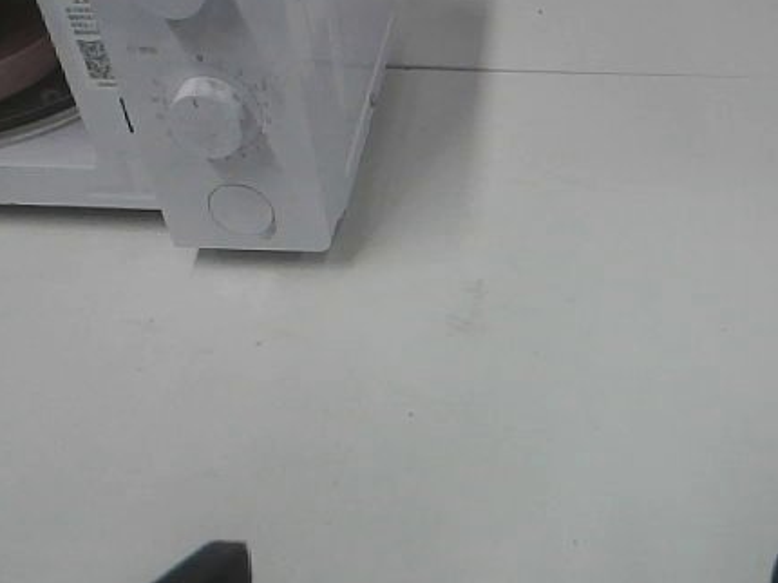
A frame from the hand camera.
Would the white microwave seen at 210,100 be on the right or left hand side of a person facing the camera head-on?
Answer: right
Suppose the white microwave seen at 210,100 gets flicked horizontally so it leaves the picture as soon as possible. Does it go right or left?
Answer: left
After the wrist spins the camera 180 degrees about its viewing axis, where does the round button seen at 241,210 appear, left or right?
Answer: right
